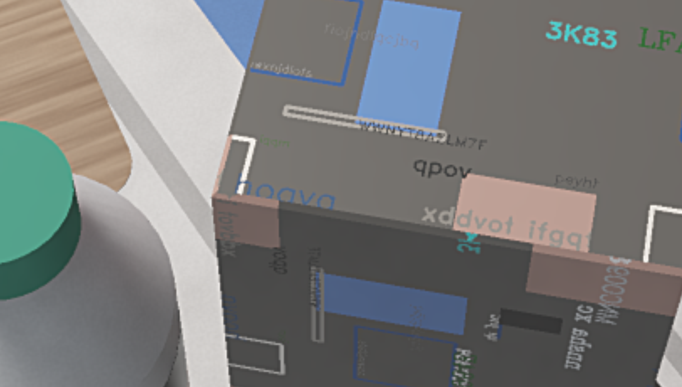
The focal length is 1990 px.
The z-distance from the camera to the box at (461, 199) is 26.7cm.
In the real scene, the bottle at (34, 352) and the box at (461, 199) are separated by 12.5cm, point to point.
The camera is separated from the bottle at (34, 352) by 36.6cm.
